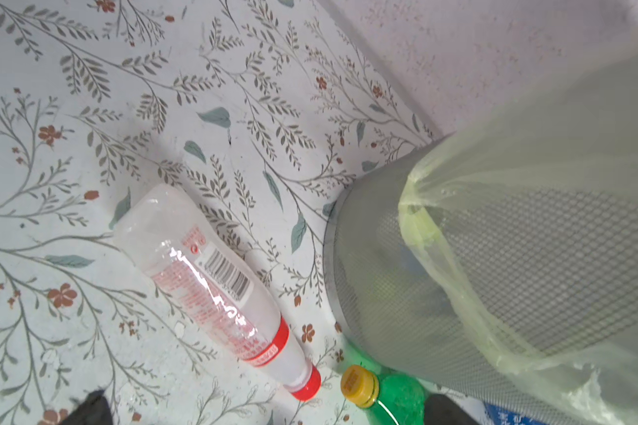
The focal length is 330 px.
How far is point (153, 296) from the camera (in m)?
0.25
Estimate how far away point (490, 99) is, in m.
0.44
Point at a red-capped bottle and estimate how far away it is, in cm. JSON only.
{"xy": [220, 290], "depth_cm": 21.8}
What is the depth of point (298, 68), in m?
0.35
